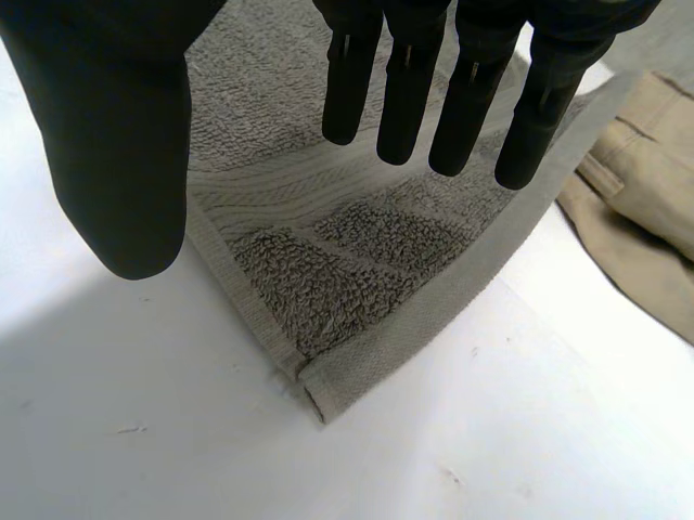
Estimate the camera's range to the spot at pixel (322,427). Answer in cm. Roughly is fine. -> 17 cm
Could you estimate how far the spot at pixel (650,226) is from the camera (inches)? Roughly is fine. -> 11 in
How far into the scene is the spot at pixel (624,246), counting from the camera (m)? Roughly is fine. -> 0.28 m
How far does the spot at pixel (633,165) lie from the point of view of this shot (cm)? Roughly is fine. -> 28 cm
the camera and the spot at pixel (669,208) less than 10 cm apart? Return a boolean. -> False
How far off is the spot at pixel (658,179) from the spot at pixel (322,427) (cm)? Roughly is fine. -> 27 cm
